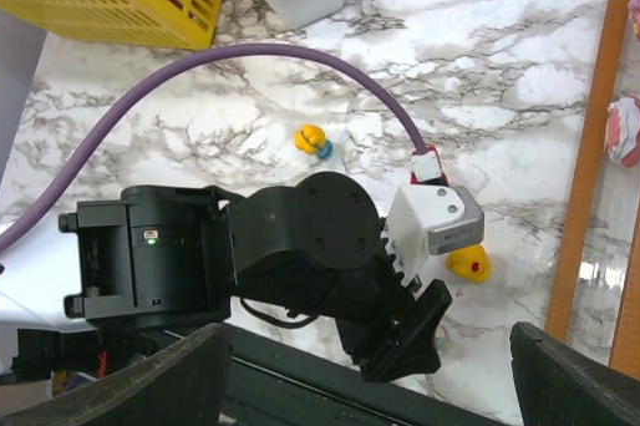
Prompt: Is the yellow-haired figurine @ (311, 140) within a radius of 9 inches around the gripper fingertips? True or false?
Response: False

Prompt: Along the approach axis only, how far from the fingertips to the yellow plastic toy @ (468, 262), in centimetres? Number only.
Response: 20.8

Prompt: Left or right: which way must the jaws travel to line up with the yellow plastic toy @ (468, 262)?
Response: right

